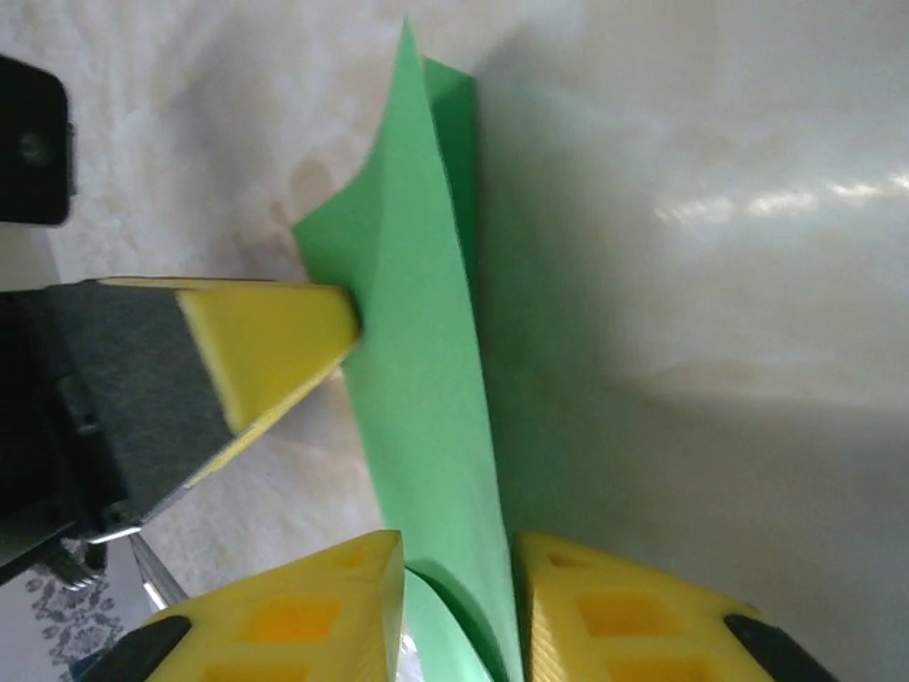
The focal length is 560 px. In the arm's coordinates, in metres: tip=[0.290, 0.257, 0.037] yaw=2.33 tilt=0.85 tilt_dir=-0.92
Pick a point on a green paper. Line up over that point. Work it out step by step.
Green paper: pixel (384, 240)
Where the gripper would land: (563, 491)
Gap right in the image: about -0.051 m
Gap up in the image: about 0.044 m
Image right, in the arm's axes = (cos(yaw), sin(yaw)) = (cos(2.33), sin(2.33)) = (-0.688, 0.725)
Image up, in the arm's axes = (-sin(yaw), cos(yaw)) = (-0.725, -0.688)
Move = gap right * image right + gap up * image up = -0.051 * (-0.688, 0.725) + 0.044 * (-0.725, -0.688) = (0.003, -0.067) m
Goal = tip + move = (0.290, 0.257) + (0.003, -0.067) = (0.293, 0.190) m
Distance to move = sqrt(0.003^2 + (-0.067)^2) = 0.067 m
Lined up already (within 0.02 m)? 0.067 >= 0.02, so no
